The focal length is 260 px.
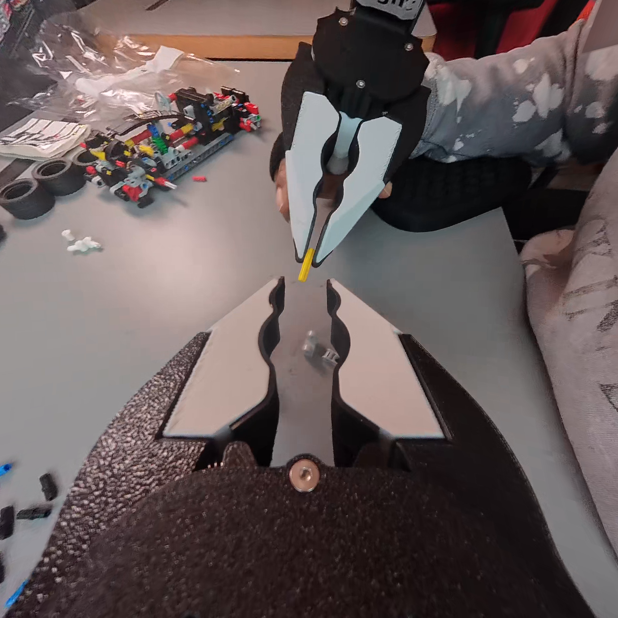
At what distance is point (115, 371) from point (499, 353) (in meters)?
0.29

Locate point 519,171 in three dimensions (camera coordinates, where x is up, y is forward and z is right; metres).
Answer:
(0.147, 0.276, 0.224)

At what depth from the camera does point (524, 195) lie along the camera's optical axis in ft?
1.15

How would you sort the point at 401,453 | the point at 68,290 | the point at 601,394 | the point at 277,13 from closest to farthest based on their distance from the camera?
the point at 401,453, the point at 601,394, the point at 68,290, the point at 277,13

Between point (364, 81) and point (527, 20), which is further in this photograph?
point (527, 20)

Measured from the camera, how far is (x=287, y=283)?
0.23 m

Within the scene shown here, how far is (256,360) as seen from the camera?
8.3 centimetres

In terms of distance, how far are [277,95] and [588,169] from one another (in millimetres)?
825

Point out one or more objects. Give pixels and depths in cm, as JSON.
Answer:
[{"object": "grey connector", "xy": [316, 351], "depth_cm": 20.3}, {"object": "worktop", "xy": [134, 317], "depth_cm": 22.2}]

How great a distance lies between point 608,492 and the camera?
0.14 m

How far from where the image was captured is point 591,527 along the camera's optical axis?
14.5 centimetres

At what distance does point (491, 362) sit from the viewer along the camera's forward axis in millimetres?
193

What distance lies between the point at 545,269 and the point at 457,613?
27.3 centimetres

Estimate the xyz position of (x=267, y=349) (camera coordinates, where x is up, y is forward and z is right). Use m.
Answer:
(-0.015, 0.099, -0.016)

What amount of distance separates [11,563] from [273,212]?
1.019 feet

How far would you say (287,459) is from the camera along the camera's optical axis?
0.17m

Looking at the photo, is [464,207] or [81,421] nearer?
[81,421]

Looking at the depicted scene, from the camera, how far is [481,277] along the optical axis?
9.12 inches
